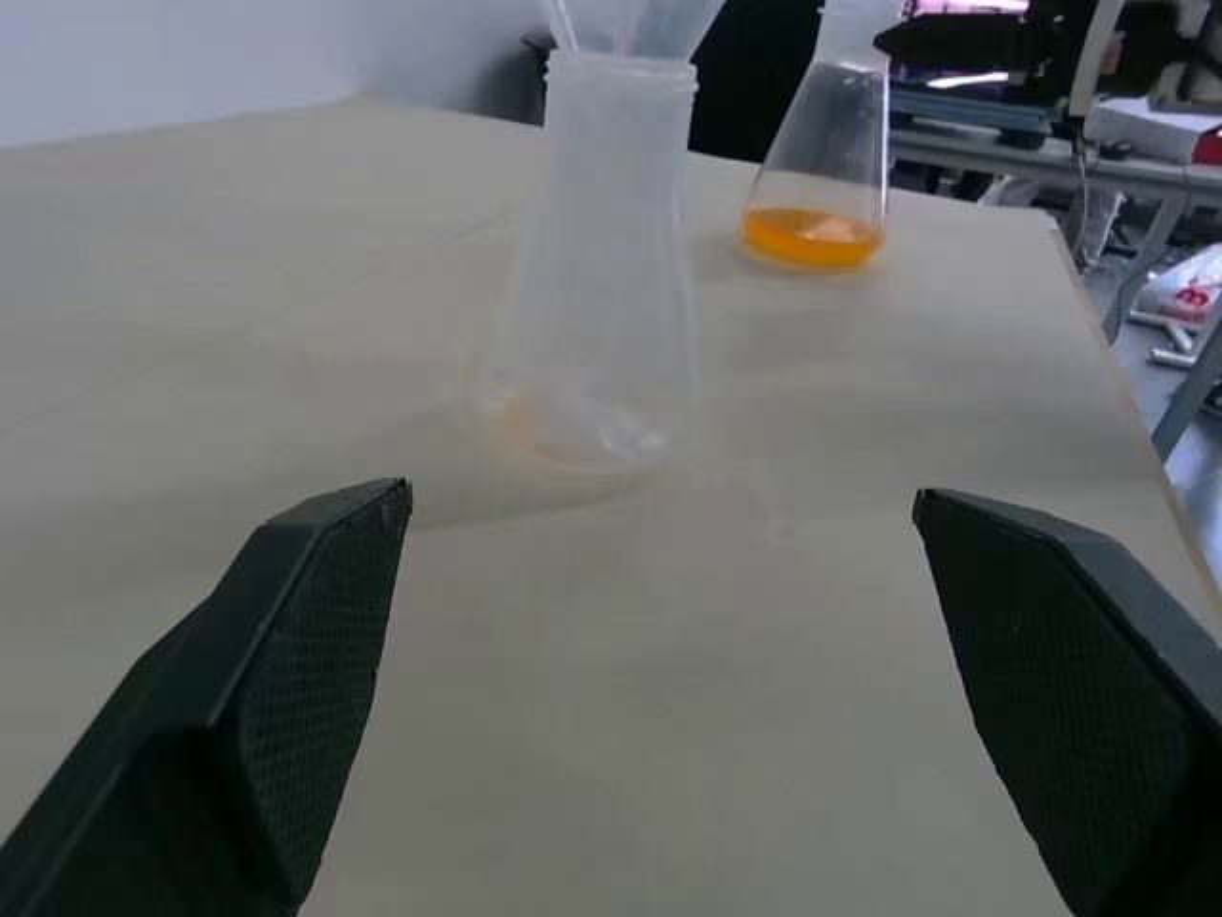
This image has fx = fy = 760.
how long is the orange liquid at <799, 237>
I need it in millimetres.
82 millimetres

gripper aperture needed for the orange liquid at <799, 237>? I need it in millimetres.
33 millimetres

